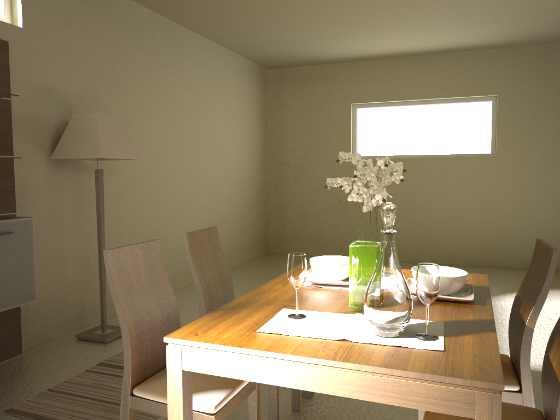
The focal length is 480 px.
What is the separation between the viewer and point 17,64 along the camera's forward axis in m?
3.53

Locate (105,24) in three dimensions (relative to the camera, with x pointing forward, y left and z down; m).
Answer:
(4.35, 1.57, -1.66)

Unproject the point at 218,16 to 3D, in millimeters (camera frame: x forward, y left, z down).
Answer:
(5178, 657, -2064)

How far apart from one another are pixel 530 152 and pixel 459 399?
6.14 metres

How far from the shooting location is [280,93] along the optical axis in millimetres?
7755

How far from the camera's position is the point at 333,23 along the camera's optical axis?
5425 millimetres

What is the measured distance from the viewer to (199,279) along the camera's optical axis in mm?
2453

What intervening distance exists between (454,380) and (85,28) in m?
4.08

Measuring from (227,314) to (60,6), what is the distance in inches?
129

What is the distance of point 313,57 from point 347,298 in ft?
18.3

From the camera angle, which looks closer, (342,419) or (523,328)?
(523,328)

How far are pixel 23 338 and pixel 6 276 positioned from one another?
82 cm

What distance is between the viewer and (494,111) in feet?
22.1

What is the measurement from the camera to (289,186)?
7.82 meters

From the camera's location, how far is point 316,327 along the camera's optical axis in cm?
164

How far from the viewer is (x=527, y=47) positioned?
644cm

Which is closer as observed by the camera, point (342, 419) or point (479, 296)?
point (479, 296)

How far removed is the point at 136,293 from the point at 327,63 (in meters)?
6.09

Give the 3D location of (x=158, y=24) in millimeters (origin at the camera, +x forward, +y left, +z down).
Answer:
(5081, 1275, -1939)

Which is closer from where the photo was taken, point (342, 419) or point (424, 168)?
point (342, 419)

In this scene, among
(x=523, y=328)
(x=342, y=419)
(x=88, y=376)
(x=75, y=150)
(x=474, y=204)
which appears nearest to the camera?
(x=523, y=328)

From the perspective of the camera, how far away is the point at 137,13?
15.6 feet

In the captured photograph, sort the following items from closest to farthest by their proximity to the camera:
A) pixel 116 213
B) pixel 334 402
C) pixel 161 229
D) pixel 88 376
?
pixel 334 402 < pixel 88 376 < pixel 116 213 < pixel 161 229
